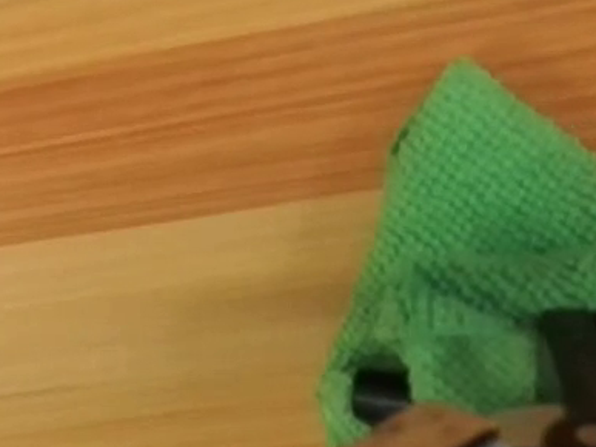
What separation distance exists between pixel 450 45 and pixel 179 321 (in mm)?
76

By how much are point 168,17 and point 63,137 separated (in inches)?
1.25

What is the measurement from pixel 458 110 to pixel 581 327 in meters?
0.047

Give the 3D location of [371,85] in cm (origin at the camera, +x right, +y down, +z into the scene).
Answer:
(1.4, -2.5, 20.5)

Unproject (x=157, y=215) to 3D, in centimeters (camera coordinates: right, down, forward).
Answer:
(-2.6, -0.1, 22.2)

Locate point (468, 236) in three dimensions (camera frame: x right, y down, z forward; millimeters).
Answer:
(29, 2, 190)

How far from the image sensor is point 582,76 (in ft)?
0.637

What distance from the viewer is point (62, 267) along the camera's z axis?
0.753 ft

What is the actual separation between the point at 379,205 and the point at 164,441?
0.068 m

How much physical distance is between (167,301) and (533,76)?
84 mm

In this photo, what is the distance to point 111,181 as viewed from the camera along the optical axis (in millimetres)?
222

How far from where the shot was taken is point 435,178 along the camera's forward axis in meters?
0.190

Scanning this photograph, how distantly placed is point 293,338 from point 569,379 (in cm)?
8.1

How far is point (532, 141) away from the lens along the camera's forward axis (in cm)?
18.7

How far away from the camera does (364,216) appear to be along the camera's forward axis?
0.211 metres

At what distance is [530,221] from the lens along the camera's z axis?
18.8 centimetres

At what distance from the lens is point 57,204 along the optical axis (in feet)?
0.744

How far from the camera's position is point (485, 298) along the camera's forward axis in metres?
0.182
